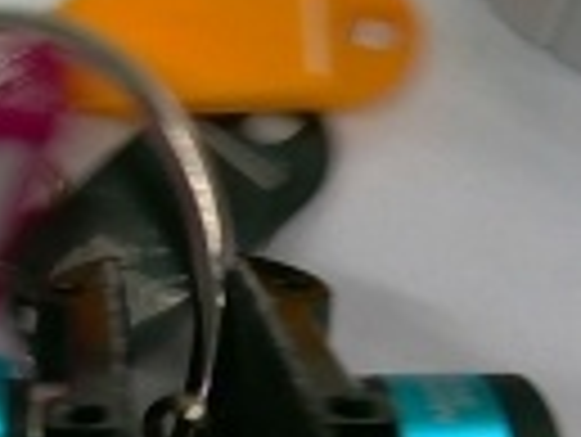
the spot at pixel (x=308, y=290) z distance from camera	4 in
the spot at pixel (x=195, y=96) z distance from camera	5 in
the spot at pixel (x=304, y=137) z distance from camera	5 in
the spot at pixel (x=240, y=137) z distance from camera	5 in
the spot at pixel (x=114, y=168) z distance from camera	4 in
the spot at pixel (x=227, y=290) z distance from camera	4 in
